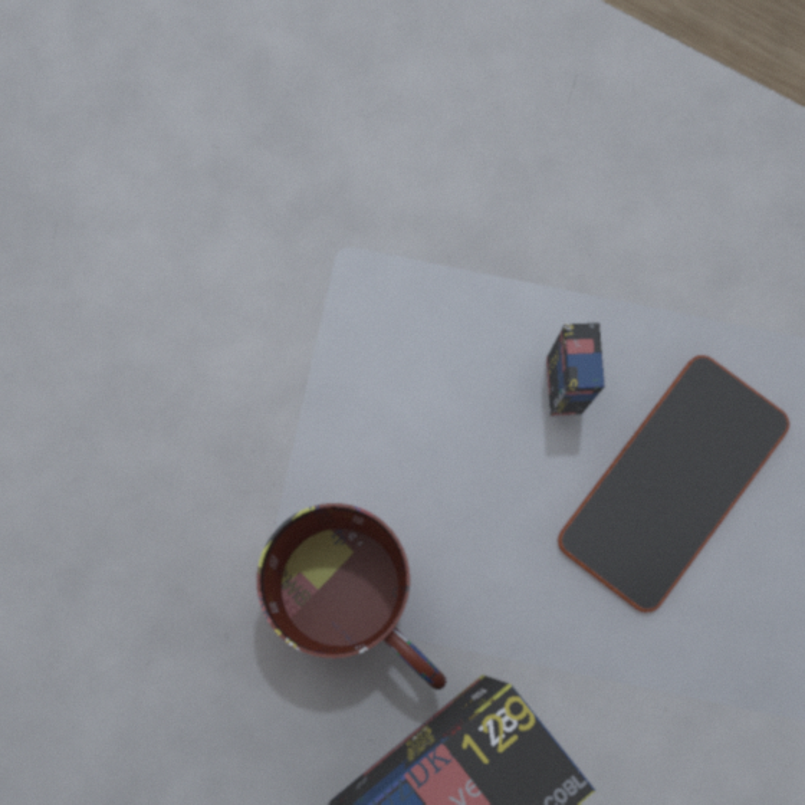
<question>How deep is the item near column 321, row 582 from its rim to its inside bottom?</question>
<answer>About 0.088 metres.</answer>
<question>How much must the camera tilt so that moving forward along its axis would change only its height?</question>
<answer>About 11 deg.</answer>
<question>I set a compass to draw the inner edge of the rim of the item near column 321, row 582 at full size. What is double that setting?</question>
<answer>About 0.078 metres.</answer>
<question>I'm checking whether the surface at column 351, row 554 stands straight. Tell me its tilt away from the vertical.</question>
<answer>About 90 deg.</answer>
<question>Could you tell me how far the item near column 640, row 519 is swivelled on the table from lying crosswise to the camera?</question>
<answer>About 52 deg.</answer>
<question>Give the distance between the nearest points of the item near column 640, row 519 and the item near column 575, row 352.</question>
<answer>About 0.032 metres.</answer>
